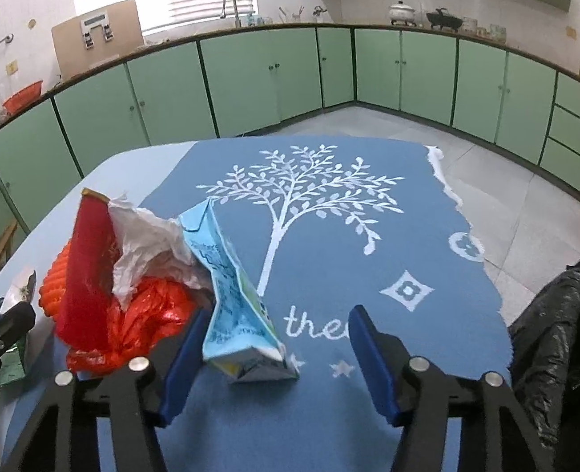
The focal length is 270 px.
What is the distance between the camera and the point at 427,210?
0.214 metres

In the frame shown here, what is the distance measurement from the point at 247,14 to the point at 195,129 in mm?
1196

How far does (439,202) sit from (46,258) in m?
0.424

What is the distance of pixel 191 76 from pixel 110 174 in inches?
49.63

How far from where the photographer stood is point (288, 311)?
15.9cm

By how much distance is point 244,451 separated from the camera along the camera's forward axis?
97mm

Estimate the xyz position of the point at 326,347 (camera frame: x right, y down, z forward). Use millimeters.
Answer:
(20, 60, 138)

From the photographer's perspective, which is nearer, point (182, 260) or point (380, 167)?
point (182, 260)

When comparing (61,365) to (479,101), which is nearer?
(61,365)

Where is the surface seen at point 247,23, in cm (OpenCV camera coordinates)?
(-32.0, -172.8, 170.3)

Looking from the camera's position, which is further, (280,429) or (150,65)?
(150,65)

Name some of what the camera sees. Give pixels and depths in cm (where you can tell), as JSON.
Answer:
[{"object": "crushed light-blue carton", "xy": [235, 304], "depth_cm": 11.1}, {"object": "black bin bag", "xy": [577, 322]}, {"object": "dark blue tablecloth", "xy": [368, 456], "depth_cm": 9.0}]

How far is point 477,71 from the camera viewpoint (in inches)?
48.05

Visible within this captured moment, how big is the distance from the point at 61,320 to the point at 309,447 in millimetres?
136

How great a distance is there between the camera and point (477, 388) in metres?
0.060

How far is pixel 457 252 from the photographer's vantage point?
0.560ft

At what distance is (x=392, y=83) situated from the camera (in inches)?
71.76

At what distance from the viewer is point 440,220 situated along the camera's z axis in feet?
0.662
